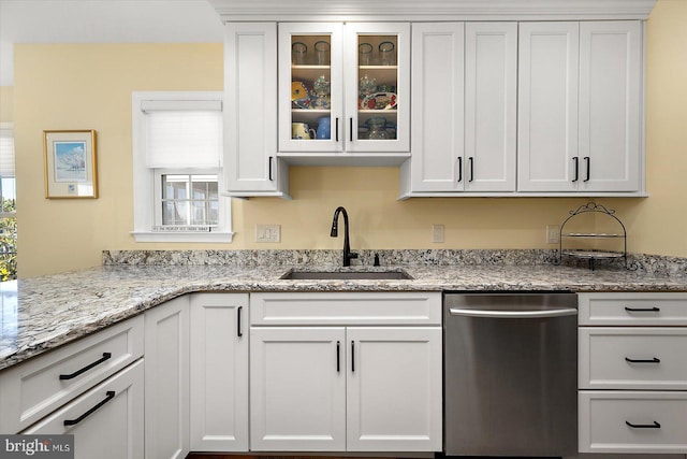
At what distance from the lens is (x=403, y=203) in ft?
7.75

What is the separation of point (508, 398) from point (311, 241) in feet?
4.65

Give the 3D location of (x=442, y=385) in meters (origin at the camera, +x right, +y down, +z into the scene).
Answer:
(0.47, 0.73, 1.66)

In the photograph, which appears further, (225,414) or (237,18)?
(237,18)

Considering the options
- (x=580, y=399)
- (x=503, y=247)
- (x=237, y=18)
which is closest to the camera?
(x=580, y=399)

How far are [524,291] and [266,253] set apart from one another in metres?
1.53

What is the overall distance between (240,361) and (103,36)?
89.8 inches

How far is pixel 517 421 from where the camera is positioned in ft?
5.37

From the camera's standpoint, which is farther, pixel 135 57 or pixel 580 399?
pixel 135 57

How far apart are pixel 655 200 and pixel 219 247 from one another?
2628 millimetres

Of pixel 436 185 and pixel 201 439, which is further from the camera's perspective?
pixel 436 185

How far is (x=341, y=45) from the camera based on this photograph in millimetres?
1977

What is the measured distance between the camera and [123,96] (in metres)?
2.39

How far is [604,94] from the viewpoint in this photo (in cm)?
198

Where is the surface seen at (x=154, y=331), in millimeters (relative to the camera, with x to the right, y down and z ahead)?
(-753, 405, 1396)

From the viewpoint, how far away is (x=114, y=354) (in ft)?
3.83

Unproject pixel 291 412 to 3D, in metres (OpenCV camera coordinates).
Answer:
(-0.25, 0.87, 1.67)

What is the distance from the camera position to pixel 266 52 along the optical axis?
1979 millimetres

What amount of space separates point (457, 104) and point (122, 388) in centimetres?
202

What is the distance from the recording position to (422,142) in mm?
1990

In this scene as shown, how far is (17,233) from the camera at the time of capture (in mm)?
2408

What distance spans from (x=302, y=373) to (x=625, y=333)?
1.51m

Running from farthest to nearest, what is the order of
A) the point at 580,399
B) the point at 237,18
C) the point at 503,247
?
the point at 503,247 > the point at 237,18 > the point at 580,399
